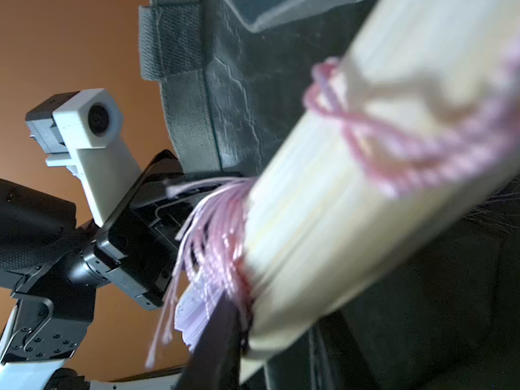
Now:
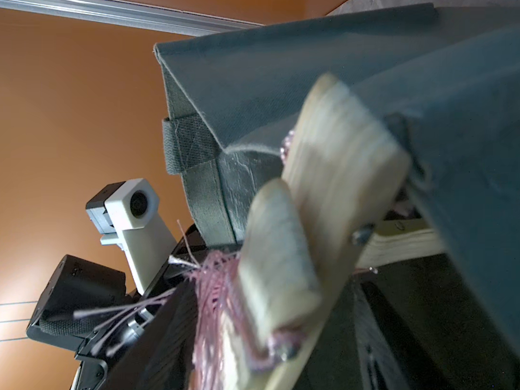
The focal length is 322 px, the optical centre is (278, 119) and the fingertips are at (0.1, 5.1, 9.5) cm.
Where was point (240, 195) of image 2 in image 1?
[231, 114]
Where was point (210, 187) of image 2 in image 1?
[195, 102]
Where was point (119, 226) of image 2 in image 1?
[73, 144]
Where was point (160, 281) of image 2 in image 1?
[124, 212]
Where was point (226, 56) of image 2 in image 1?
out of view
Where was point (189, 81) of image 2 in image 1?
out of view
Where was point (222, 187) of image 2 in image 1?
[210, 104]
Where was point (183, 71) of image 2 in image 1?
out of view
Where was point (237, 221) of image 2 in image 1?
[225, 145]
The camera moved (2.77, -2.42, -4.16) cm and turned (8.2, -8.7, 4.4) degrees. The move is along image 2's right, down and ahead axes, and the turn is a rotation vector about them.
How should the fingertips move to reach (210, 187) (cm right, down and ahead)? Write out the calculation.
In image 1: (195, 102)
Lens distortion: small, but non-square pixels can throw off triangulation
Estimated depth ≈ 25.0 cm
Right of the camera ≈ -5.3 cm
Down from the camera ≈ 4.9 cm
From the fingertips = (right, down, depth) - fingertips = (-5.3, 4.9, 25.0) - (0.1, 5.1, 9.5) = (-5.4, -0.2, 15.5) cm
Between the fingers? no
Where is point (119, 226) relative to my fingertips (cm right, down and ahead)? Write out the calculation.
In image 1: (73, 144)
Lens distortion: small, but non-square pixels can throw off triangulation
Estimated depth ≈ 26.2 cm
Right of the camera ≈ -12.9 cm
Down from the camera ≈ 8.1 cm
From the fingertips = (right, down, depth) - fingertips = (-12.9, 8.1, 26.2) - (0.1, 5.1, 9.5) = (-13.0, 3.0, 16.7) cm
Between the fingers? no
